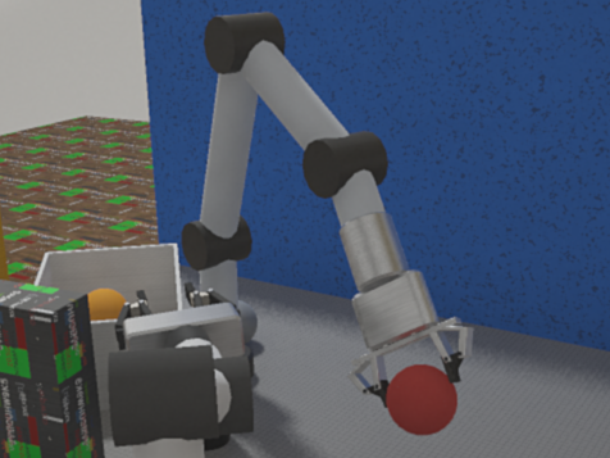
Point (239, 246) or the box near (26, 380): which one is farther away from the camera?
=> point (239, 246)
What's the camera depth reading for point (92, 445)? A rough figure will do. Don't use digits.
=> ninety-nine centimetres
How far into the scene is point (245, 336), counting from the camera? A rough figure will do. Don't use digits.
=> one hundred thirty centimetres
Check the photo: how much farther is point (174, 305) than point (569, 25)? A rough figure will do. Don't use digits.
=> twenty-three centimetres
